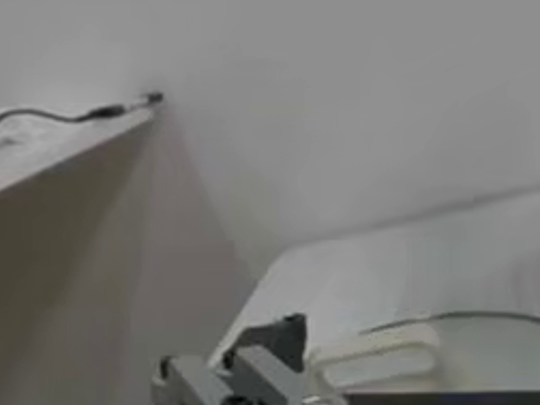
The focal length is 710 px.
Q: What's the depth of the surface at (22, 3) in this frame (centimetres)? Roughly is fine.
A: 87cm
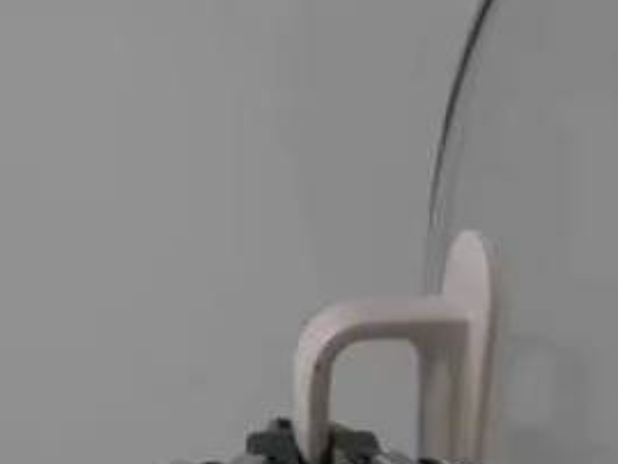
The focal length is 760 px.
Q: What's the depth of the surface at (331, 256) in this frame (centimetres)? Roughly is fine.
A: 59cm
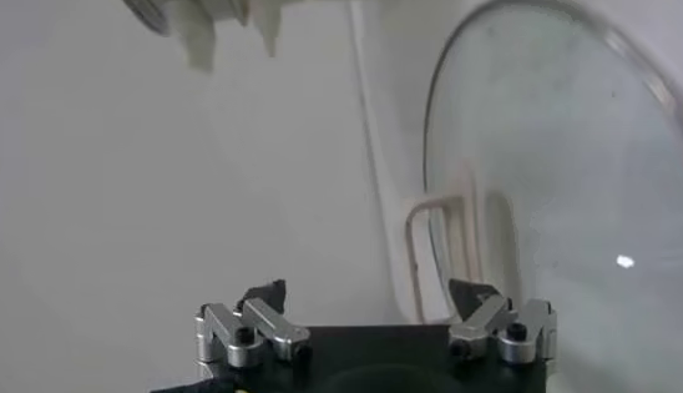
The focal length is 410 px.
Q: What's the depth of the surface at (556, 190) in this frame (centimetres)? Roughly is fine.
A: 20cm
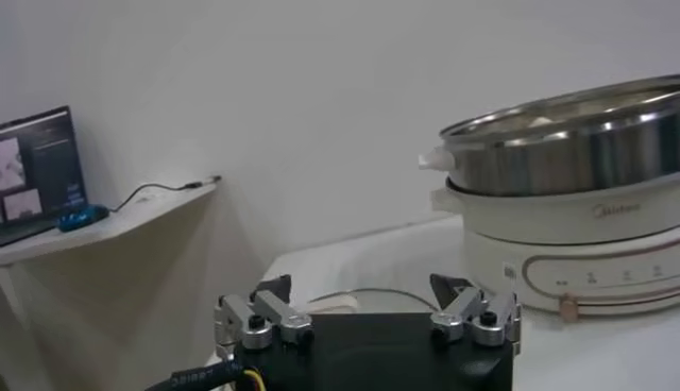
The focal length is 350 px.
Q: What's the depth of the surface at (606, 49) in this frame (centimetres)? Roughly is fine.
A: 68cm
